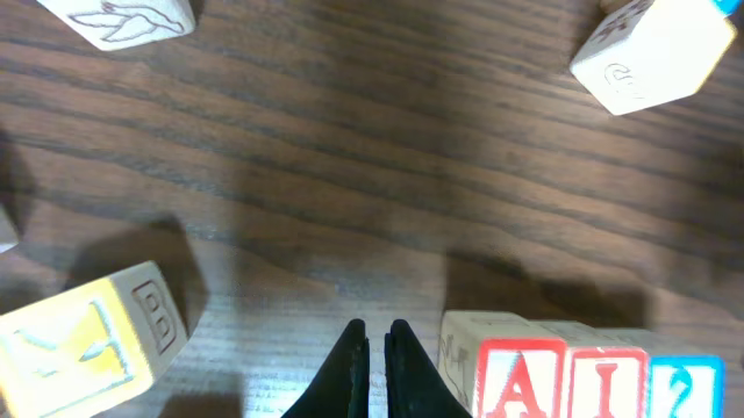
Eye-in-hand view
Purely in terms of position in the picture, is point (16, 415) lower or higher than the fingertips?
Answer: lower
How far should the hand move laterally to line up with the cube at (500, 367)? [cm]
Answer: right by 4
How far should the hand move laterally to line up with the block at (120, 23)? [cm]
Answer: left by 7
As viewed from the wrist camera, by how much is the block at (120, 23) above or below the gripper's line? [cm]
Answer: up by 7
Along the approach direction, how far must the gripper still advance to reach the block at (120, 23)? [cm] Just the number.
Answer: 5
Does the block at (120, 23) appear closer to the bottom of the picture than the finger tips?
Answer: no
